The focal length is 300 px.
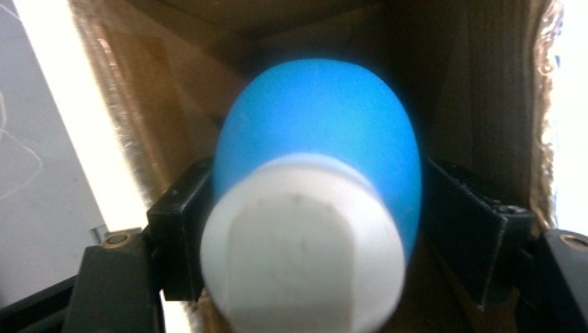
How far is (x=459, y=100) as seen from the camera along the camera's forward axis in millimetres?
100

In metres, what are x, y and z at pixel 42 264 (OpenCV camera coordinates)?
(-1.005, 0.395, 1.194)

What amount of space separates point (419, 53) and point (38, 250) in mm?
1540

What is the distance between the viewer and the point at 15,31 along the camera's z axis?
0.971 m

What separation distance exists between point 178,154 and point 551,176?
93 millimetres

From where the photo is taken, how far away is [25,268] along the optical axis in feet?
3.973

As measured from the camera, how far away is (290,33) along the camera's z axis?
21.6 cm

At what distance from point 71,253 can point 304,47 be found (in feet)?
4.450

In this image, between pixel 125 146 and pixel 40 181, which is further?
pixel 40 181

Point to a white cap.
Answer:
[315,201]

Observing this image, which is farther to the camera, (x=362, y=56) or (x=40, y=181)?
(x=40, y=181)

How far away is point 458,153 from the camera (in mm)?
99

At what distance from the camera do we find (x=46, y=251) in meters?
1.175

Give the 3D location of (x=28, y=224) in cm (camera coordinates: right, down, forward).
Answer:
(-102.4, 22.5, 115.3)

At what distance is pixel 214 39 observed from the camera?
0.138 m

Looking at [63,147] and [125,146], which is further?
[63,147]

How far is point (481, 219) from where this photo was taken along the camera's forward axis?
6.5cm

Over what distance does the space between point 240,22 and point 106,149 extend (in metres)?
0.211
